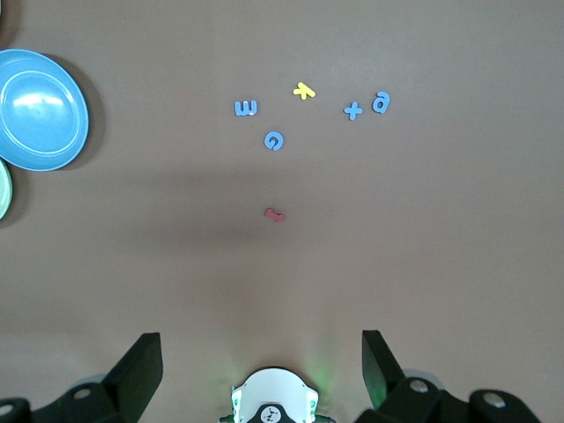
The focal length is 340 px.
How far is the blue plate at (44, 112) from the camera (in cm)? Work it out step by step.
Actual size ≈ 18.9 cm
Edge pixels: (44, 56), (44, 170)
Size in pixels = 170 - 56 = 114 px
Distance = focal length × actual size / size in pixels = 340 × 18.9 / 114 = 56.4 cm
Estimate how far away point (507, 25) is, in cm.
54.1
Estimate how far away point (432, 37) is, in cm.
54.9
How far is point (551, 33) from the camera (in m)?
0.543
